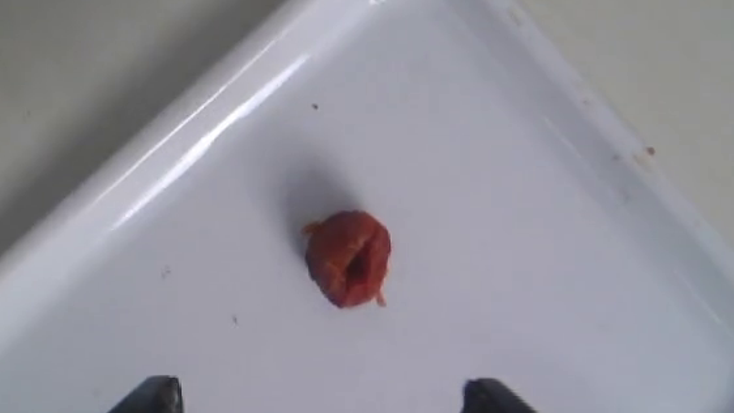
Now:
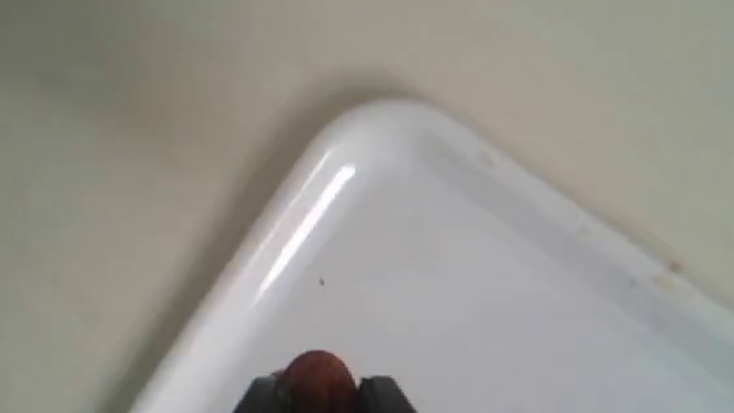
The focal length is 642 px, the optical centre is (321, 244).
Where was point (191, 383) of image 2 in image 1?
[143, 192]
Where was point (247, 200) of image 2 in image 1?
[244, 0]
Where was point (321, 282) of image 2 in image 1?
[314, 106]
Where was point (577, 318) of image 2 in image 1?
[561, 183]
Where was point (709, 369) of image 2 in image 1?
[659, 241]
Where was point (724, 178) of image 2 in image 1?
[703, 82]
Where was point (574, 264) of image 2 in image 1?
[571, 133]
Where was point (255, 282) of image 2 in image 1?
[242, 93]
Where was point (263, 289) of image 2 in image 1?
[249, 103]
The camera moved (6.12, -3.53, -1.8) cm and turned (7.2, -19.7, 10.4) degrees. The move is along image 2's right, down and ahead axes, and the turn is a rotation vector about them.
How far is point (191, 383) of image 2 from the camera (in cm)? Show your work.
Same point in image 1: (143, 192)
Lens distortion: small
Without the rotation = (143, 192) rotated by (-7.2, 19.7, -10.4) degrees = (368, 286)
Shift in x = 368 - 191 = 177 px
Pixels from centre = 368 - 321 = 47 px
Depth = (focal length * move right - pixels from centre * move ahead) / shift = (642 * 6.12 - 47 * (-1.8)) / 177 = (3929.04 - (-84.6)) / 177 = 4013.64 / 177 = 22.7 cm
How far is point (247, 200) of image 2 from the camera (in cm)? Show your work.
Same point in image 1: (244, 0)
Lens distortion: small
Without the rotation = (244, 0) rotated by (-7.2, 19.7, -10.4) degrees = (430, 85)
Shift in x = 430 - 247 = 183 px
Pixels from centre = 430 - 321 = 109 px
Depth = (focal length * move right - pixels from centre * move ahead) / shift = (642 * 6.12 - 109 * (-1.8)) / 183 = (3929.04 - (-196.2)) / 183 = 4125.24 / 183 = 22.5 cm
